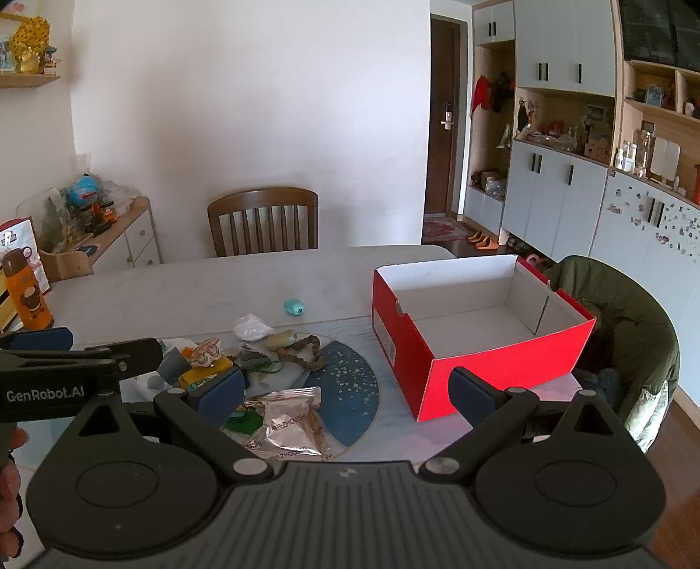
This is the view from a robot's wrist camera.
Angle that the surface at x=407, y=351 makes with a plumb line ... 1 deg
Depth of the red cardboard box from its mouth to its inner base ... 10.7 cm
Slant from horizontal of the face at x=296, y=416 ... 30 deg
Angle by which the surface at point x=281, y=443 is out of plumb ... 45 deg
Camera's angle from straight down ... 59 deg
